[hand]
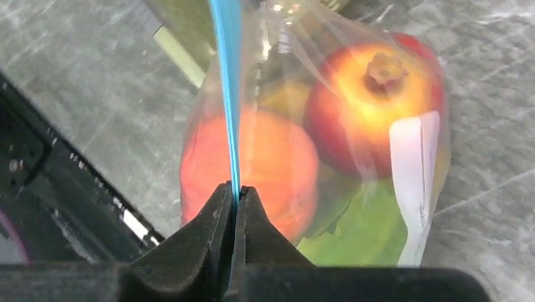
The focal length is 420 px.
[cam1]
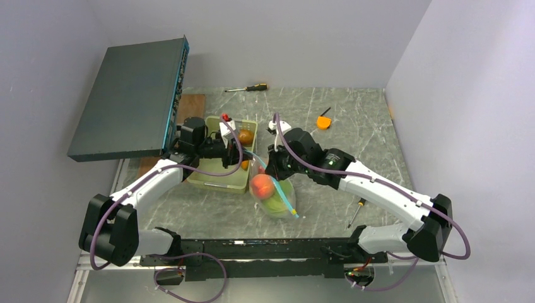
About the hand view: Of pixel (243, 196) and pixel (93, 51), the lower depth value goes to pixel (243, 196).
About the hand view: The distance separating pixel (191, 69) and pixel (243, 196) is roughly 17 centimetres.
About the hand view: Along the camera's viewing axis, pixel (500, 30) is 30 centimetres out.
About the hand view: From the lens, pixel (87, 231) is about 40 centimetres away.
